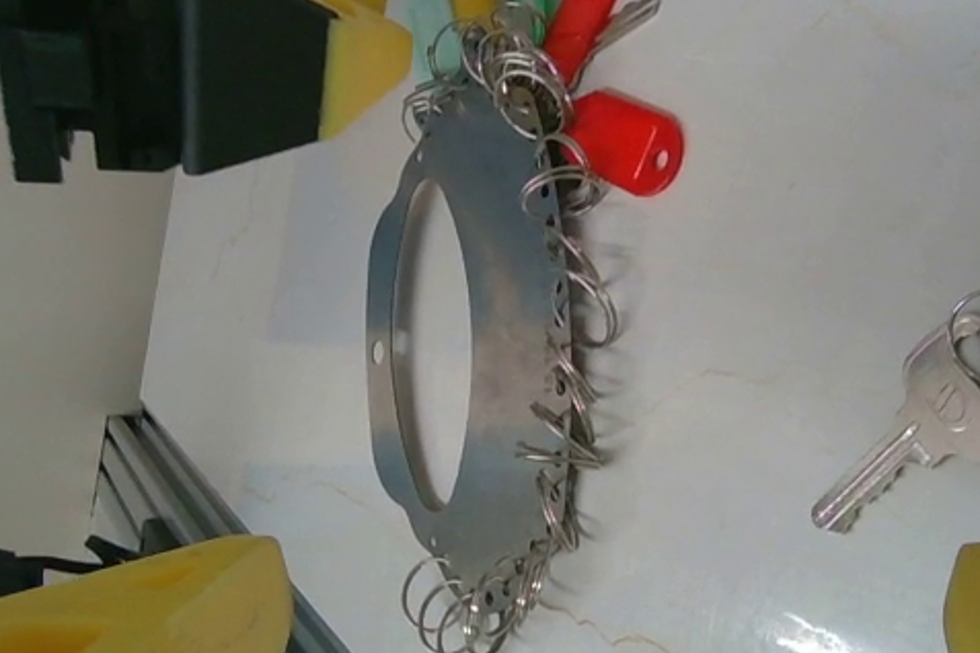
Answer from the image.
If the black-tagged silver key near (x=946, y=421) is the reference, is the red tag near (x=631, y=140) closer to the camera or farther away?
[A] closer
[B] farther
[B] farther
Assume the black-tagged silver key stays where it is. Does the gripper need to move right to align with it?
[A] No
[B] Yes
[B] Yes
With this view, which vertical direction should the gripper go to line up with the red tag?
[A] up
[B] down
[A] up
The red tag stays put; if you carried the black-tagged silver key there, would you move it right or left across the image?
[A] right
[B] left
[B] left
